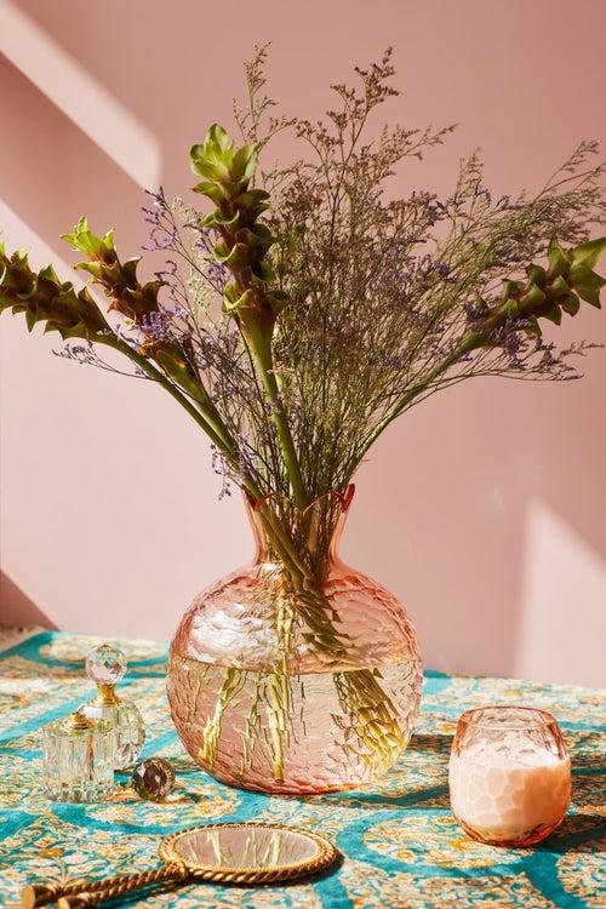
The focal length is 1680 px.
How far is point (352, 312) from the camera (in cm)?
120.1
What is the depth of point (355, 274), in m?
1.186
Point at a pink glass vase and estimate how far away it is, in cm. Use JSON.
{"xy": [296, 663], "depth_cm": 117.0}
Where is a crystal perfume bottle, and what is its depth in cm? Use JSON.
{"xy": [114, 704], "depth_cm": 127.9}
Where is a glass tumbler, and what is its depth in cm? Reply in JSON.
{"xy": [509, 775], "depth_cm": 109.9}
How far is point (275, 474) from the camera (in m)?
1.212
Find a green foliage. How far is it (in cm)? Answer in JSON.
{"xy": [239, 230], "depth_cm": 109.3}
